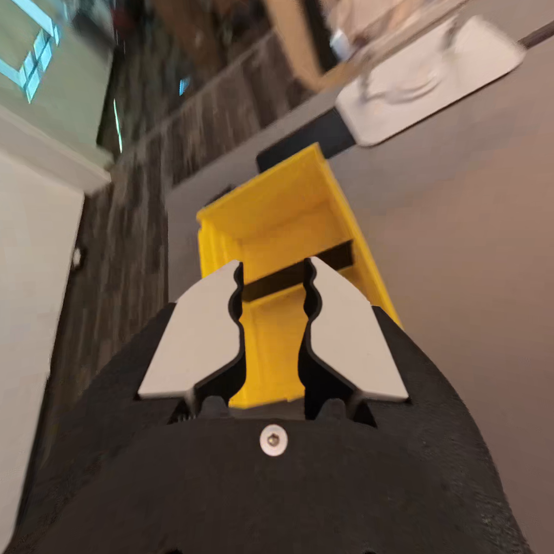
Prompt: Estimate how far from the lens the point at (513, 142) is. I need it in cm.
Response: 29.6

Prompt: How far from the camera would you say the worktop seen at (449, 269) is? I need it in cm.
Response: 28.6

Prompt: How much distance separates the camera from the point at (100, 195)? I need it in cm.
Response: 272.9

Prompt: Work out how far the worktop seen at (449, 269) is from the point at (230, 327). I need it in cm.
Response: 30.8

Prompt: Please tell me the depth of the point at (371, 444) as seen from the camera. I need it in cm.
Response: 4.9

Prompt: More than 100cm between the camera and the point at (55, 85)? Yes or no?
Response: yes

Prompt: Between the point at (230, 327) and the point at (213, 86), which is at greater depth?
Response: point at (213, 86)

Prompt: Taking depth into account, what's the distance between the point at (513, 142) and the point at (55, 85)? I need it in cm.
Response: 480.1

